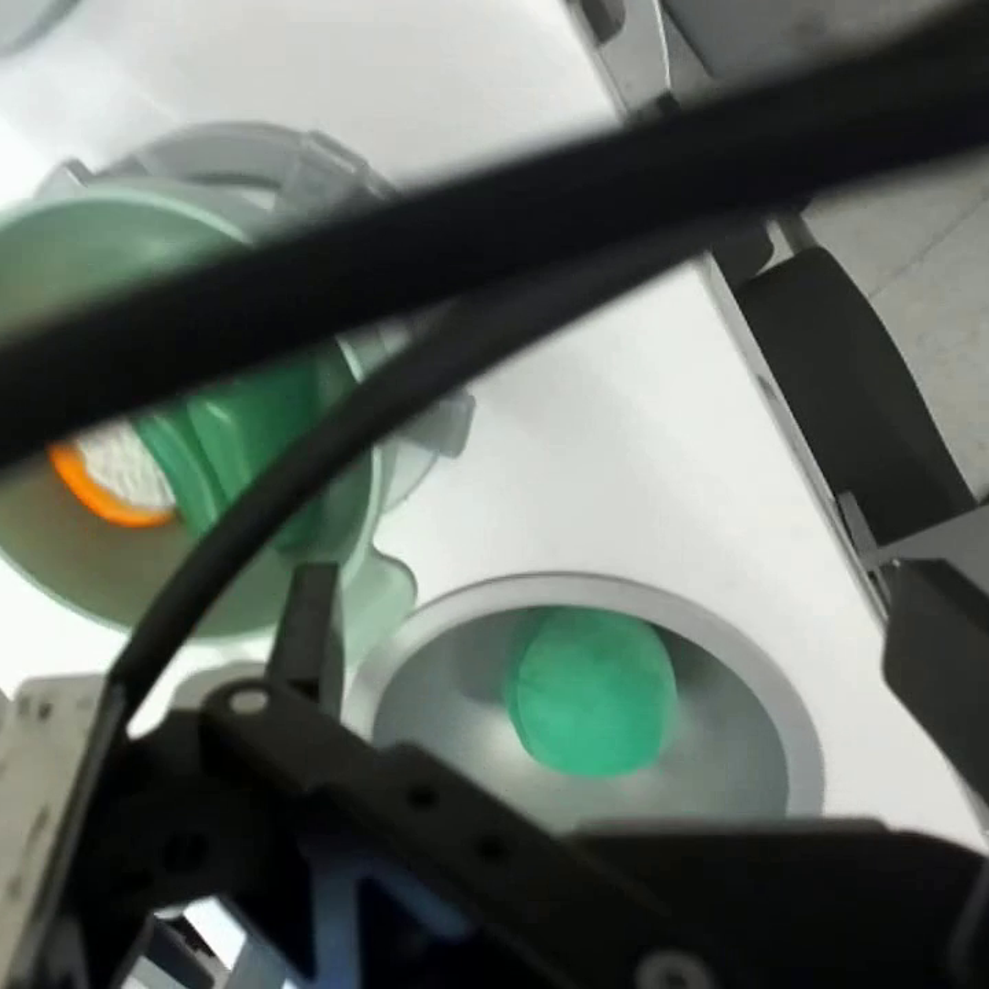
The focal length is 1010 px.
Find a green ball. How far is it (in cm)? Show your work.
Position in the image: (588, 677)
Edge pixels: (508, 676), (675, 710)
Apparent span = sqrt((675 - 508)^2 + (710 - 676)^2) = 170 px
Actual span ≈ 5.8 cm
Depth = focal length * actual span / apparent span = 1010 * 5.8 / 170 = 34.5 cm
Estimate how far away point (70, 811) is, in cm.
9.6
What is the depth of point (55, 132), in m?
0.295
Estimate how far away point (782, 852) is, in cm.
9.5
